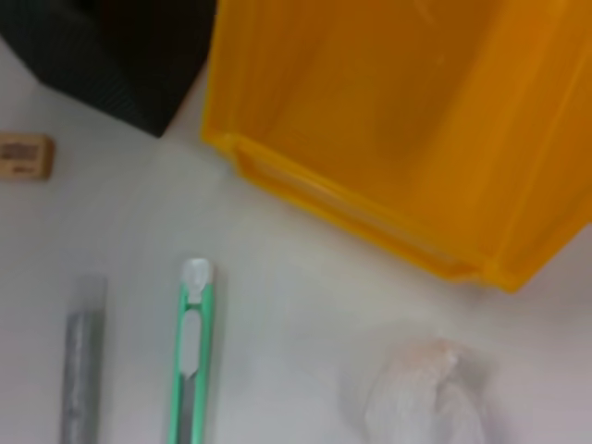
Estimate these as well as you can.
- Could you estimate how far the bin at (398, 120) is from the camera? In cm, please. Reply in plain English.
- 29.5 centimetres.
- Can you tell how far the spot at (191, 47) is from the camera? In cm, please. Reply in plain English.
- It's about 26.9 centimetres away.
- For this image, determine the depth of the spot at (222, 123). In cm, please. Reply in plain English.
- It's about 22.0 centimetres away.
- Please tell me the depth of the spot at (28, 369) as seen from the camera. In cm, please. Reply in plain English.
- Roughly 26.1 centimetres.
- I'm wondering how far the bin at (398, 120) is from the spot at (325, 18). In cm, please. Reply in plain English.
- About 6.5 centimetres.
